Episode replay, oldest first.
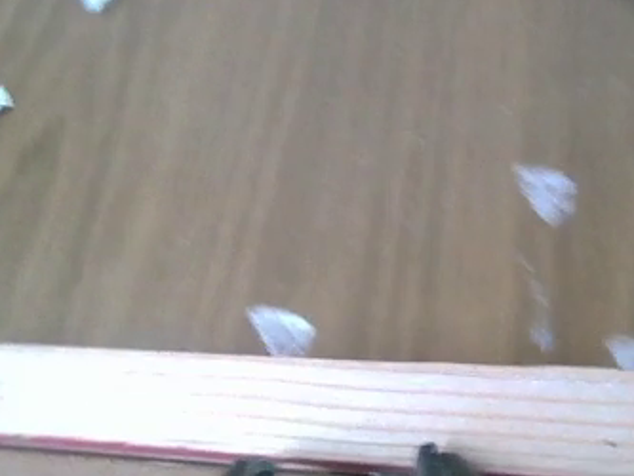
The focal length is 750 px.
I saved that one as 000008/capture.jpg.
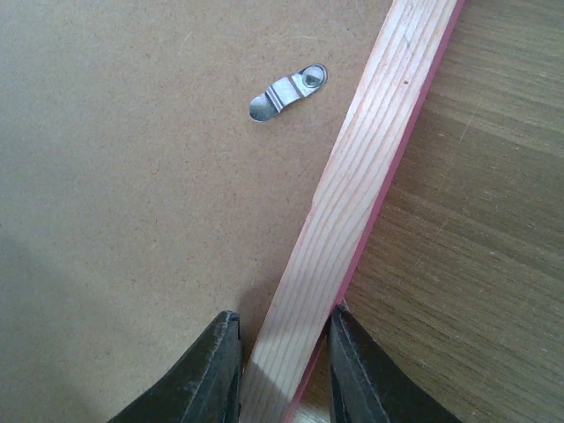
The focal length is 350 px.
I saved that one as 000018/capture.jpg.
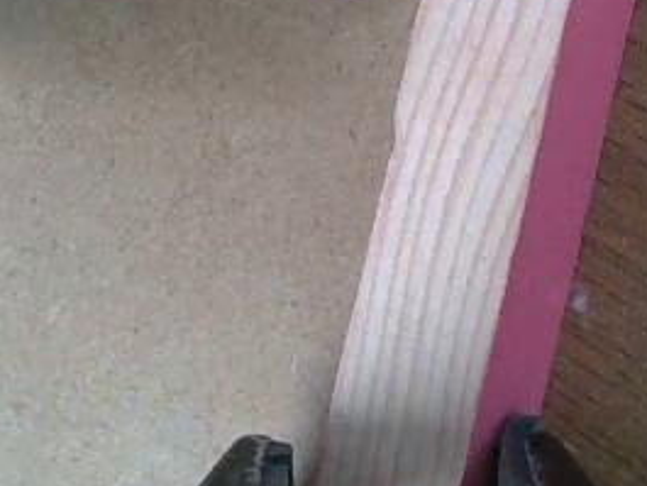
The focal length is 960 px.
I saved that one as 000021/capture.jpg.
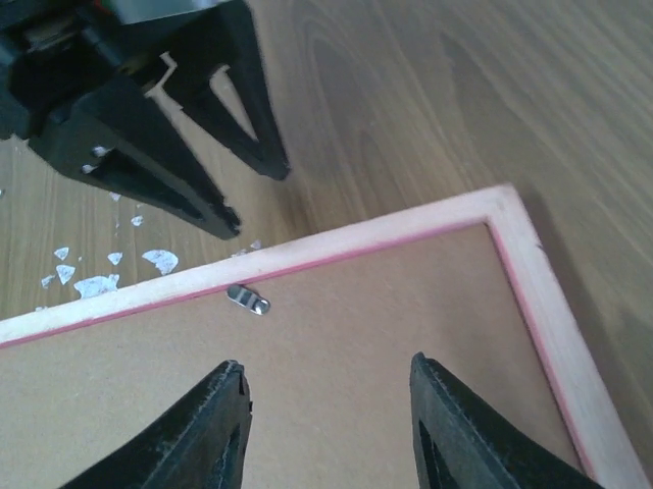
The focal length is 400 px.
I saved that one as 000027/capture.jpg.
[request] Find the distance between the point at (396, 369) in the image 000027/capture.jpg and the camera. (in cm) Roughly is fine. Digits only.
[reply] 18
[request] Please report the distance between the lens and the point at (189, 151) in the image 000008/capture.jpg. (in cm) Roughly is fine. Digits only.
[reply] 16
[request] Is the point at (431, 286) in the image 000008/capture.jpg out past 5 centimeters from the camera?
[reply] yep
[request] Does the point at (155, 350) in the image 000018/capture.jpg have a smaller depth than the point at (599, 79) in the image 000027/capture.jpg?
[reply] yep
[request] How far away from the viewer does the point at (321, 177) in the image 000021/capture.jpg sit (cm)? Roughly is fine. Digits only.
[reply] 11
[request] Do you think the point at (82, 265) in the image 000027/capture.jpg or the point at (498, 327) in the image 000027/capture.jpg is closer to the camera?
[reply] point at (498, 327) in the image 000027/capture.jpg
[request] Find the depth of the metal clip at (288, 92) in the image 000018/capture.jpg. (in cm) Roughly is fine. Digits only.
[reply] 11
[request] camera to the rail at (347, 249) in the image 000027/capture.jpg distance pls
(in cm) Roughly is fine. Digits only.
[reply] 19
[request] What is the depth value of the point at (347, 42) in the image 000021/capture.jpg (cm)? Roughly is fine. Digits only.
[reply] 11
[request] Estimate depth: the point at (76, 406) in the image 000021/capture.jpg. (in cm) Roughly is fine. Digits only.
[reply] 13
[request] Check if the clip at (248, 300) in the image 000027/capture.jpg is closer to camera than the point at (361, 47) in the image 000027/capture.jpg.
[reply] yep
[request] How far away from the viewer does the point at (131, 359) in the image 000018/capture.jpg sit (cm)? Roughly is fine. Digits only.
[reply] 12
